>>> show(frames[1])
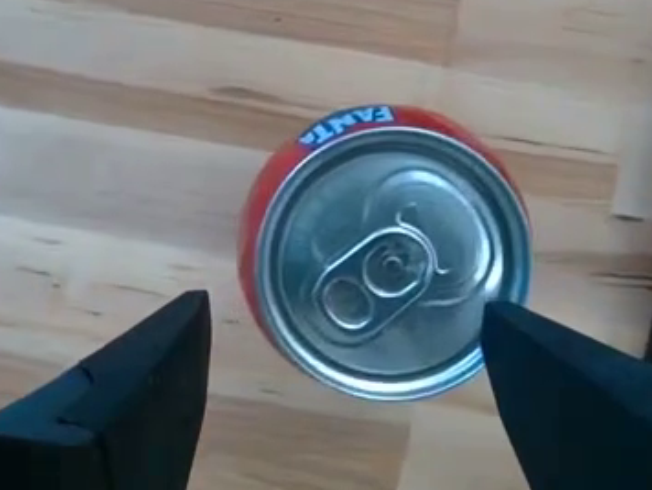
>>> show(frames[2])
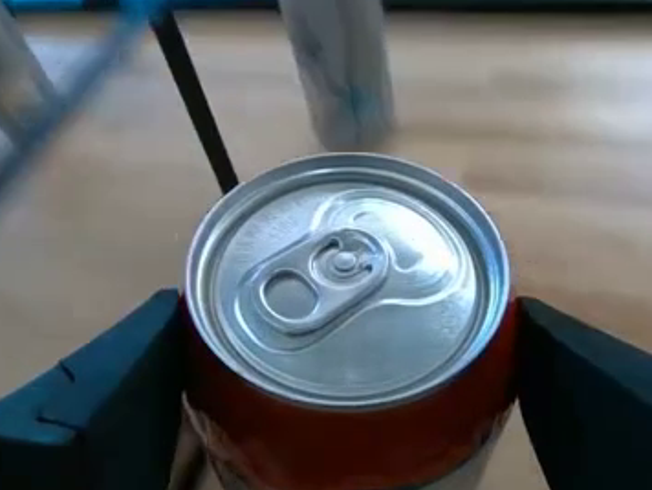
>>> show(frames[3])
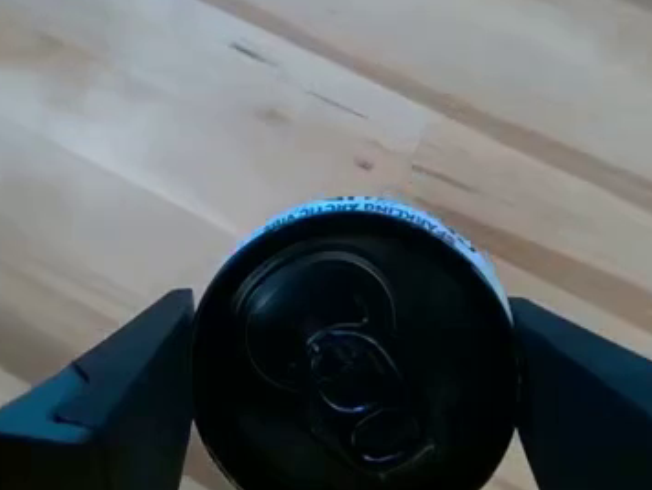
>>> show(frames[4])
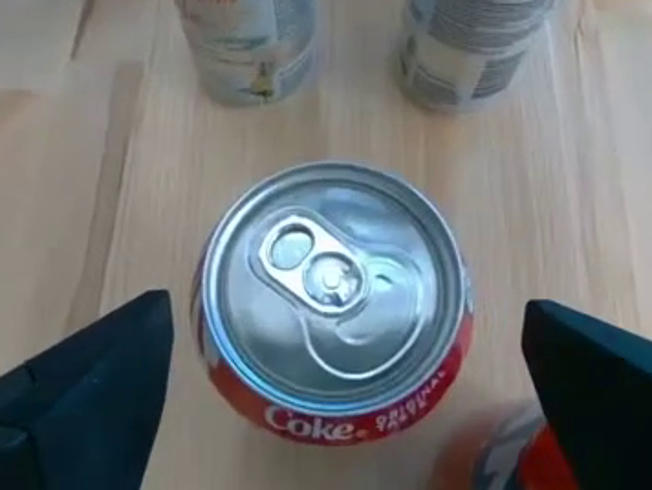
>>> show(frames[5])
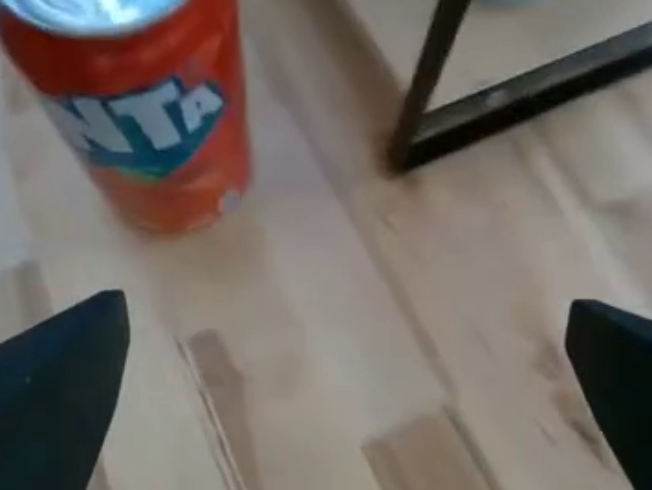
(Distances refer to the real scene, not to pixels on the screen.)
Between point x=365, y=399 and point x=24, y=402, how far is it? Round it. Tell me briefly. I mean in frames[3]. 2 inches or so.
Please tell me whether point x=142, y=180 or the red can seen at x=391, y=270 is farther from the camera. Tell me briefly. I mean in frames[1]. Point x=142, y=180, by depth.
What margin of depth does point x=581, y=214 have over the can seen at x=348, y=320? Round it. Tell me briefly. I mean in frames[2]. 10 inches, approximately.
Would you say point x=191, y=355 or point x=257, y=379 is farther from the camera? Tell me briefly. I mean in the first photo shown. The farther one is point x=257, y=379.
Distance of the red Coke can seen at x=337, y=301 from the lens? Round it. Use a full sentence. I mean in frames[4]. The red Coke can seen at x=337, y=301 sits about 5 inches away.
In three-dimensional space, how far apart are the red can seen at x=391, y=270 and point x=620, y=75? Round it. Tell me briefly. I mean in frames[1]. Estimated: 6 inches.
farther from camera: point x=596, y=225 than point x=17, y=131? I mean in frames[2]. no
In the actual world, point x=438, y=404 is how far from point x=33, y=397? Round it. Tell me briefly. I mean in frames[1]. roughly 8 inches
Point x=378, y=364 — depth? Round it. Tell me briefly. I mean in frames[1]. That's 5 inches.
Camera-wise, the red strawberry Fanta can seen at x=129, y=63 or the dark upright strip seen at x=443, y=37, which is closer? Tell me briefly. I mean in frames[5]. It's the red strawberry Fanta can.
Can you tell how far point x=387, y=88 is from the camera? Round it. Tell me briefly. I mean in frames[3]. Roughly 10 inches.
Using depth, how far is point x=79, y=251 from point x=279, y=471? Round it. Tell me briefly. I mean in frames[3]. ~9 inches
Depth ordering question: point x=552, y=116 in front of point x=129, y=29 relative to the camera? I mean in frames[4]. yes
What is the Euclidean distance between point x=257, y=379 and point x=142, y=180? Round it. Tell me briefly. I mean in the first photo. Around 4 inches, point to point.
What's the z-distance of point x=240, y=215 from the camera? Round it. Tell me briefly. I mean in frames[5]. Maybe 10 inches.
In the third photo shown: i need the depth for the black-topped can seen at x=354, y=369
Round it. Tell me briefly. Close to 4 inches.
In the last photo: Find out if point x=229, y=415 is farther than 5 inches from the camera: yes
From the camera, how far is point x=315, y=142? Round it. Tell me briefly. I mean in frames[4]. Estimated at 11 inches.
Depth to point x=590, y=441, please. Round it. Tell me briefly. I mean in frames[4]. Maybe 4 inches.
